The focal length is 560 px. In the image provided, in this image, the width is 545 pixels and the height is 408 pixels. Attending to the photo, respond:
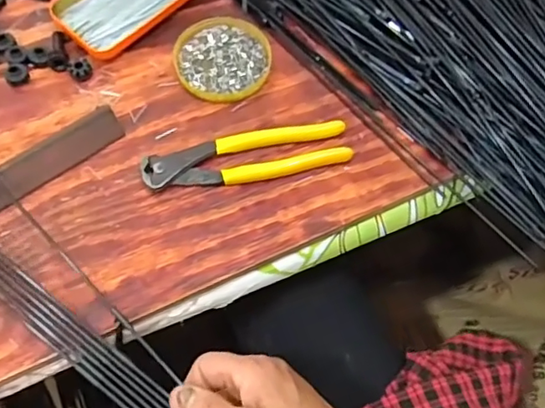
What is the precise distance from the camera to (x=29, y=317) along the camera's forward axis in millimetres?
388

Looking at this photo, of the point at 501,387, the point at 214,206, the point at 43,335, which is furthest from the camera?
the point at 501,387

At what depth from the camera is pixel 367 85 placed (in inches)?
19.40

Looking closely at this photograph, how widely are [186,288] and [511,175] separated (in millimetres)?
274

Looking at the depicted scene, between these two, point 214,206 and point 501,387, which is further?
point 501,387

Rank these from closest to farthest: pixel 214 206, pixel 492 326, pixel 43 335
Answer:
1. pixel 43 335
2. pixel 214 206
3. pixel 492 326

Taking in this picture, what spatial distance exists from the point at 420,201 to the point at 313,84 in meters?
0.14

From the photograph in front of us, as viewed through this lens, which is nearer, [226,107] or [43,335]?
[43,335]

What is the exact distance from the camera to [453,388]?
1.549 feet

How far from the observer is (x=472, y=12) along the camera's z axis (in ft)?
1.63

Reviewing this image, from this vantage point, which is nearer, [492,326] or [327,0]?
[327,0]

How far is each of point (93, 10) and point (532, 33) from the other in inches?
15.50

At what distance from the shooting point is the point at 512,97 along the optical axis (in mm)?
474

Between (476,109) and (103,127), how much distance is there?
0.31 m

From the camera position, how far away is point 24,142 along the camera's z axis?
45.7cm

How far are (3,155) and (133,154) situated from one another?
0.10 m

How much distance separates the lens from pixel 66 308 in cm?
39.7

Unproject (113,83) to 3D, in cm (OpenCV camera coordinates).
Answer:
(-13.8, -10.4, 48.6)

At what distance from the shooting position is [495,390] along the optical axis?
48.3cm

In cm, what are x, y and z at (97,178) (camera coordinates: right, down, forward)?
(-13.9, -2.0, 44.6)

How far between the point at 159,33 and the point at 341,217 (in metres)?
0.24

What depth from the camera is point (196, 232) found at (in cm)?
42.9

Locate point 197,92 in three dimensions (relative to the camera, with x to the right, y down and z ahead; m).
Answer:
(-0.064, -0.096, 0.482)
